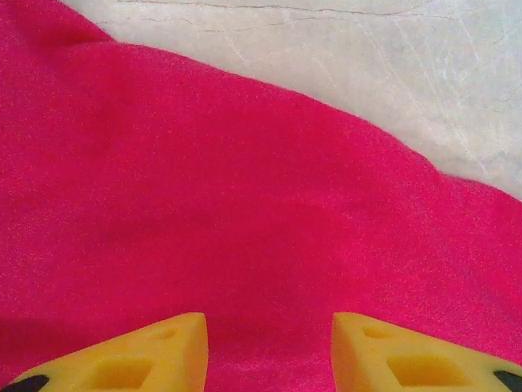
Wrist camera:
Input: How much reach is still needed along the approach axis to get level with the red cloth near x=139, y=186? [centimeters]
Output: 5.3
Input: How big is the sideways gap from the hand to the red cloth, and which way? [centimeters] Positive means left.
Output: 4.4
